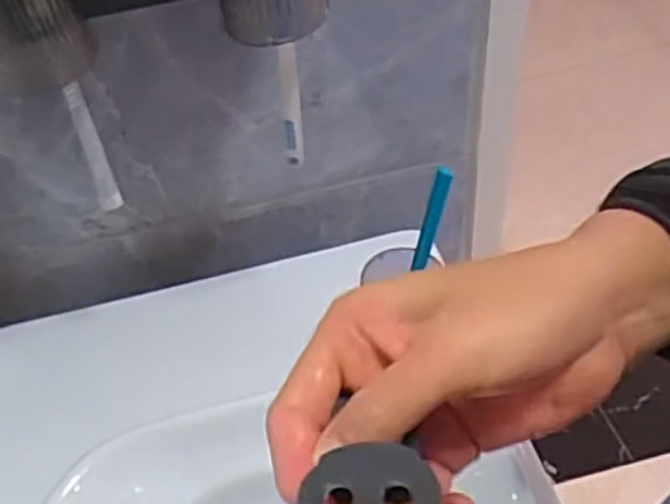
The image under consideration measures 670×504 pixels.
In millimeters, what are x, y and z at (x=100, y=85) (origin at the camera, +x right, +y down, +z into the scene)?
(-190, -135, 640)

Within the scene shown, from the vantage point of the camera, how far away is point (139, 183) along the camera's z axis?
71.9cm

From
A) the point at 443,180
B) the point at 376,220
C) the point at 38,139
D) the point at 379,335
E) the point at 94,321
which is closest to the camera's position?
the point at 379,335

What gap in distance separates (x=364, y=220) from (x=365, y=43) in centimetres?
21.6

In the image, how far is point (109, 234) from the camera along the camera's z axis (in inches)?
29.83

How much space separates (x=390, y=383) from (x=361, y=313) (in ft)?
0.107

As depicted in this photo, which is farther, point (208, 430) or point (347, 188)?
point (347, 188)

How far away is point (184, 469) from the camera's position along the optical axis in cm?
60.5

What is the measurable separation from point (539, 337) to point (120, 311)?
0.552 meters

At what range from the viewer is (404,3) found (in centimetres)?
65.1

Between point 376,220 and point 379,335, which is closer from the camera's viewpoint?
point 379,335

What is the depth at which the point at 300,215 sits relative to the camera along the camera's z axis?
808 mm

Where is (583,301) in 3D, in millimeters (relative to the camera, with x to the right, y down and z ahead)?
(78, 15, 257)

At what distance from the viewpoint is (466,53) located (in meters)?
0.732

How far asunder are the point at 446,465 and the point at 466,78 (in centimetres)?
53.5

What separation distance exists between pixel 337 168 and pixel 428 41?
15.1 centimetres

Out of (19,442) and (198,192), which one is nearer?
(19,442)

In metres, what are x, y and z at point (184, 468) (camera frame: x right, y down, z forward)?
(-0.113, 0.162, 0.605)

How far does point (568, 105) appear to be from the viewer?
6.772ft

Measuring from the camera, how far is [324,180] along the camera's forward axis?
0.783 metres

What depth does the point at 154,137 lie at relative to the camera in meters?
0.691

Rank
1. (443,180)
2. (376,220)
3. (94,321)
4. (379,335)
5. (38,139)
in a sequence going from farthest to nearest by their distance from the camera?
(376,220), (94,321), (38,139), (443,180), (379,335)

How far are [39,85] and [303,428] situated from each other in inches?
13.48
